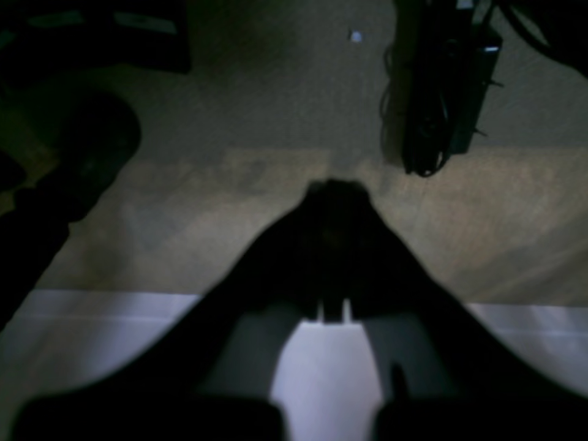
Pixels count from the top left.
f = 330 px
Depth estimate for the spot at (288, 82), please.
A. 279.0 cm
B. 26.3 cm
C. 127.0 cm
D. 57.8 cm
D.
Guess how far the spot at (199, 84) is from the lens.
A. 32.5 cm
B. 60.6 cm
B.
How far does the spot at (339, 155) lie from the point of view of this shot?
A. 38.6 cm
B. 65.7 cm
B.
